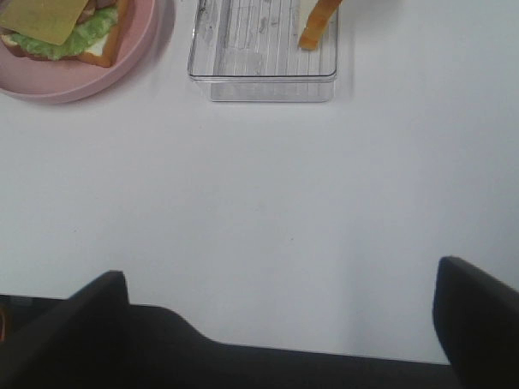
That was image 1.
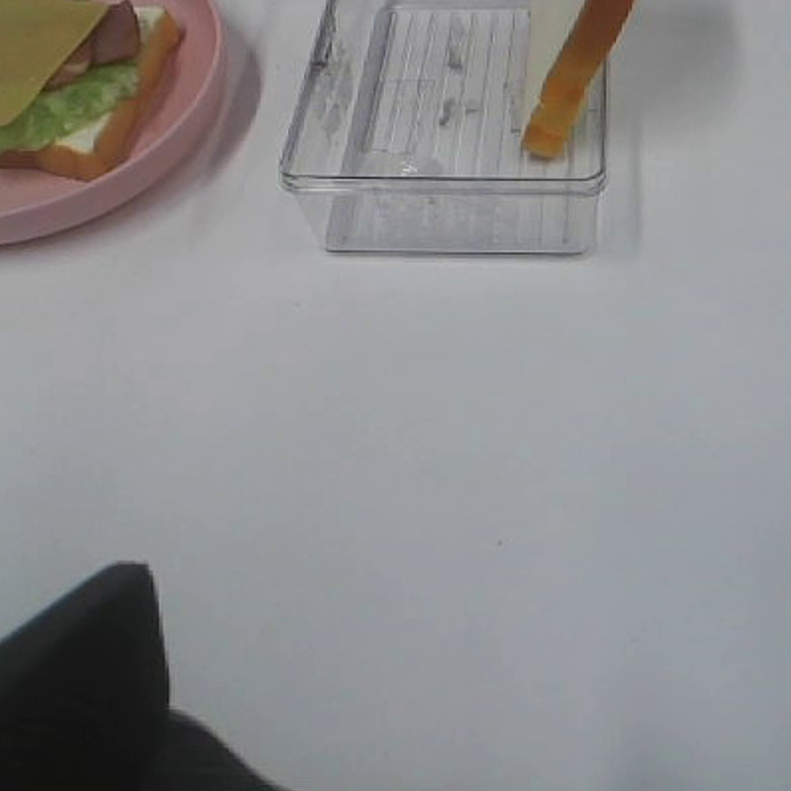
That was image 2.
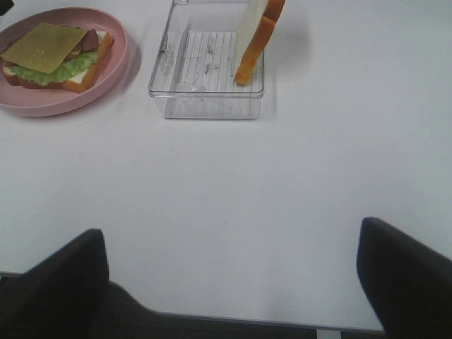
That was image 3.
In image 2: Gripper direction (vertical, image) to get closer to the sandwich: up.
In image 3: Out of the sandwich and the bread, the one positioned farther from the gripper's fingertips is the sandwich.
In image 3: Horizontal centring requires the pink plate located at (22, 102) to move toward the right.
